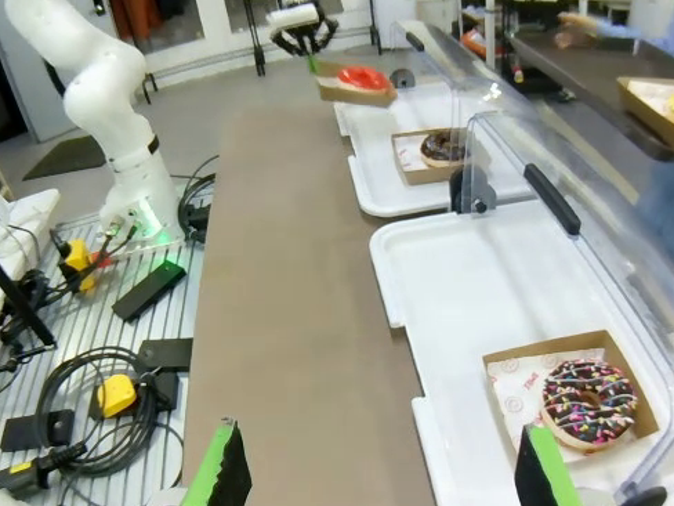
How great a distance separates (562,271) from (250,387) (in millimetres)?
399

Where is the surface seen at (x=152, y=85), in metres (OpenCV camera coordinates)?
(-1.623, -1.498, 4.065)

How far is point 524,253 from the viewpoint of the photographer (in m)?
0.614

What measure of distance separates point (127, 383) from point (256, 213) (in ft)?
1.099

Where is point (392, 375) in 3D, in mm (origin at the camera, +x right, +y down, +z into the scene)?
(59, 129, 515)

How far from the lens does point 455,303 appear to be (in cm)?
57.0

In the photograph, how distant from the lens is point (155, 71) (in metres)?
4.023

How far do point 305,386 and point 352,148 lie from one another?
51.3 centimetres

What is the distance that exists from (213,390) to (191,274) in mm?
444

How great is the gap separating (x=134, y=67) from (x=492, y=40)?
2776mm

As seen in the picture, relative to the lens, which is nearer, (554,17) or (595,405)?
(595,405)

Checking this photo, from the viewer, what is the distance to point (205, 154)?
9.509 ft

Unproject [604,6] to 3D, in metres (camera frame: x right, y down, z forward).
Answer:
(1.888, -1.820, 2.949)

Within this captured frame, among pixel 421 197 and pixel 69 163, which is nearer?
pixel 421 197

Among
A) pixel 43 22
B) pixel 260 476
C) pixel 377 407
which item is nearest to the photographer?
pixel 260 476

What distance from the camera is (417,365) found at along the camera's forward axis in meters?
0.500

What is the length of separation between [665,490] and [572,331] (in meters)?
0.228

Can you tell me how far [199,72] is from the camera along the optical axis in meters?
4.150

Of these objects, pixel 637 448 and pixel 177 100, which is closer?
pixel 637 448

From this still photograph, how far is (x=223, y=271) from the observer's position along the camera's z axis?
69.5 centimetres

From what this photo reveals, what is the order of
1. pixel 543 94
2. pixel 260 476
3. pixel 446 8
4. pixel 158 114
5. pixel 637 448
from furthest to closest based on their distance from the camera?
1. pixel 446 8
2. pixel 158 114
3. pixel 543 94
4. pixel 260 476
5. pixel 637 448

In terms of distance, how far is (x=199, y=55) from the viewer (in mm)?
4027

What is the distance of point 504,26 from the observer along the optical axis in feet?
9.650
